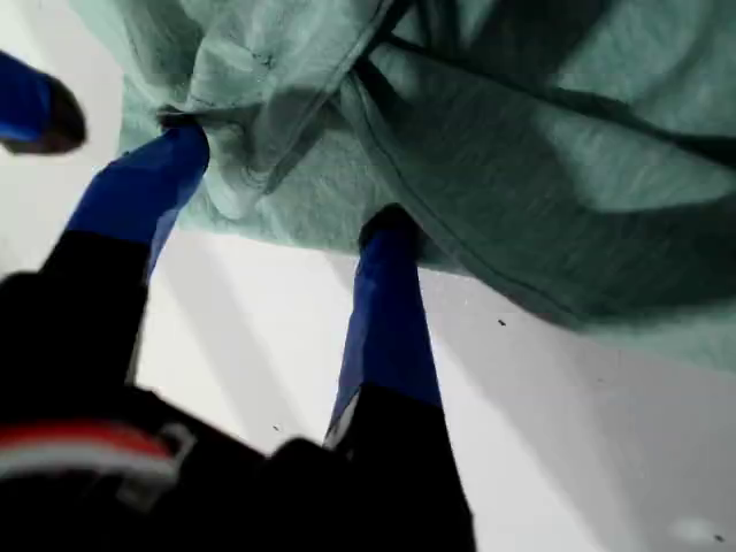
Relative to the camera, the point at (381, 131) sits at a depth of 15 cm.
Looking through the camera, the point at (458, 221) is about 15 cm away.
